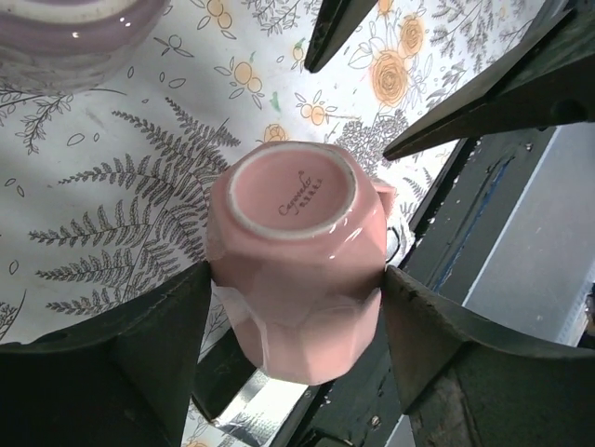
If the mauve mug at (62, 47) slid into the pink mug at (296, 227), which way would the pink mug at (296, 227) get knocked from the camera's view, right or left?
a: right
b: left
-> a
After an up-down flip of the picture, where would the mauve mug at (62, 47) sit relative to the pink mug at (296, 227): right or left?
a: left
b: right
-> a
